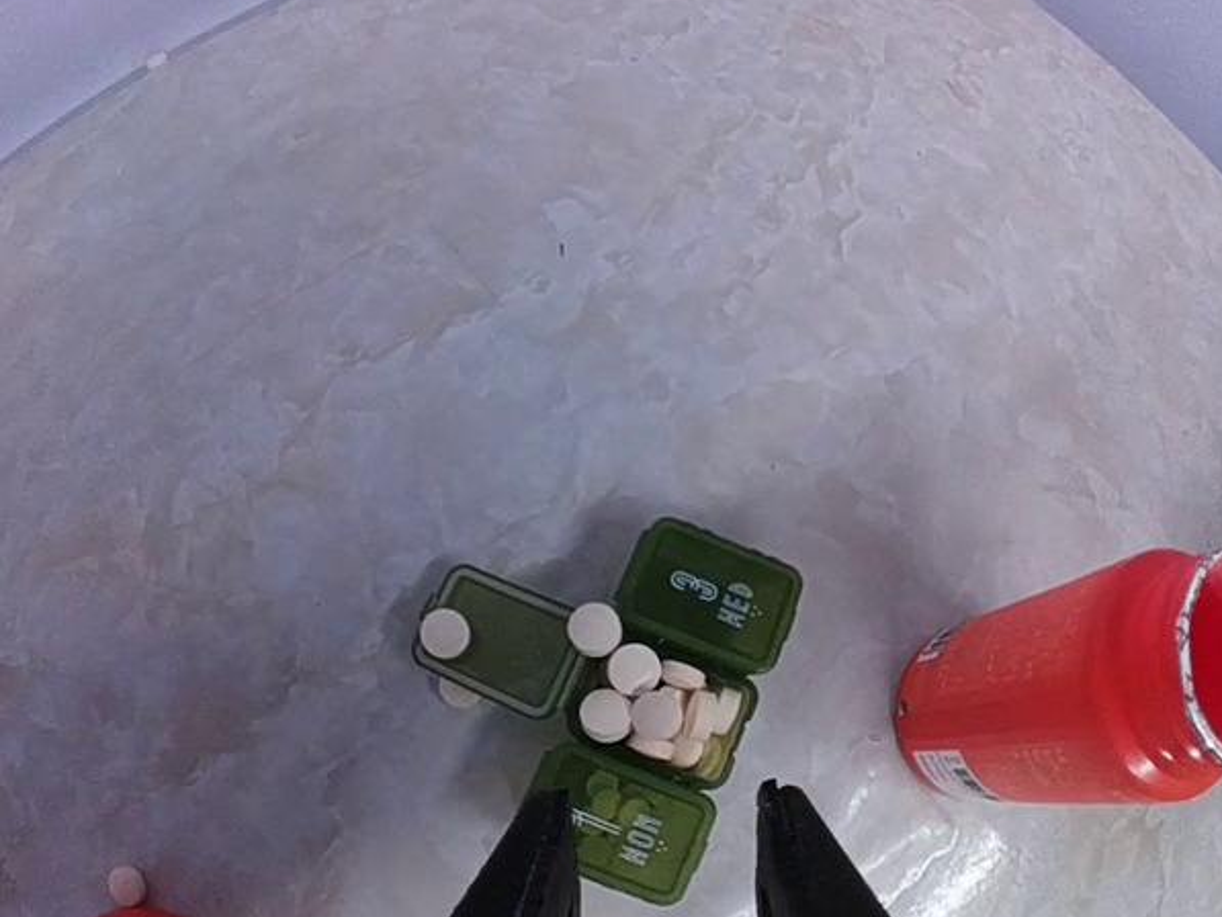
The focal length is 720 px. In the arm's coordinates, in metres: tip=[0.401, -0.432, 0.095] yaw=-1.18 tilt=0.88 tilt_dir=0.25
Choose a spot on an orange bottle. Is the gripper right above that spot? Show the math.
Orange bottle: pixel (1139, 682)
Spot straight below the gripper: (622, 797)
Offset right in the image ≈ 0.084 m
Offset up in the image ≈ 0.012 m
Image right, in the arm's axes = (cos(yaw), sin(yaw)) = (cos(-1.18), sin(-1.18)) = (0.381, -0.925)
Image up, in the arm's axes = (-sin(yaw), cos(yaw)) = (0.925, 0.381)
Move = offset right × image right + offset up × image up = 0.084 × (0.381, -0.925) + 0.012 × (0.925, 0.381) = (0.043, -0.073) m
Target = tip + move = (0.401, -0.432) + (0.043, -0.073) = (0.444, -0.505) m
Length of the move = √(0.043² + (-0.073)²) = 0.085 m
Lined up (within 0.02 m)? 0.085 ≥ 0.02, so no
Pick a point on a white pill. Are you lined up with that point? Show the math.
White pill: pixel (594, 623)
Spot straight below the gripper: (622, 797)
Offset right in the image ≈ -0.006 m
Offset up in the image ≈ 0.040 m
Image right, in the arm's axes = (cos(yaw), sin(yaw)) = (cos(-1.18), sin(-1.18)) = (0.381, -0.925)
Image up, in the arm's axes = (-sin(yaw), cos(yaw)) = (0.925, 0.381)
Move = offset right × image right + offset up × image up = -0.006 × (0.381, -0.925) + 0.040 × (0.925, 0.381) = (0.035, 0.021) m
Target = tip + move = (0.401, -0.432) + (0.035, 0.021) = (0.436, -0.411) m
Length of the move = √(0.035² + 0.021²) = 0.041 m
Lined up (within 0.02 m)? 0.041 ≥ 0.02, so no
